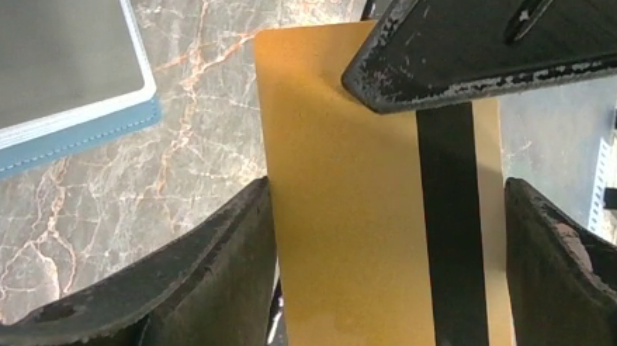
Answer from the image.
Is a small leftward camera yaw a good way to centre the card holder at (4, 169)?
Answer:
yes
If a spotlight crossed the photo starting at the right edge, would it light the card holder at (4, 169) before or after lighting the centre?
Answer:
after
